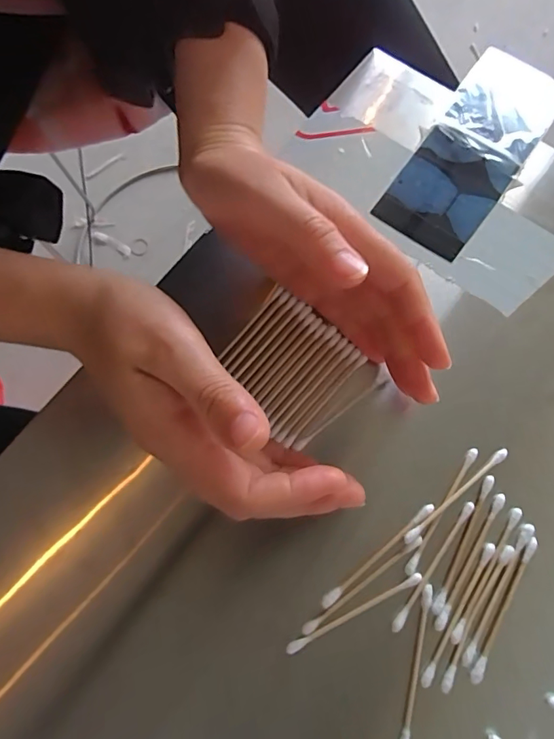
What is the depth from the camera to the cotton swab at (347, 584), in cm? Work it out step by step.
Opposite edges: (321, 606), (434, 506)
Real size across the line of sight ≈ 7.5 cm
Size in pixels = √((434 - 321)² + (606 - 506)²) = 151 px
Focal length ≈ 460 px
Distance from the camera = focal length × real size / size in pixels = 460 × 7.5 / 151 = 22.8 cm
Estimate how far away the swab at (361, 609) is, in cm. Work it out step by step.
Opposite edges: (286, 651), (421, 576)
Real size across the line of sight ≈ 7.6 cm
Size in pixels = √((421 - 286)² + (651 - 576)²) = 154 px
Distance from the camera = focal length × real size / size in pixels = 460 × 7.6 / 154 = 22.7 cm
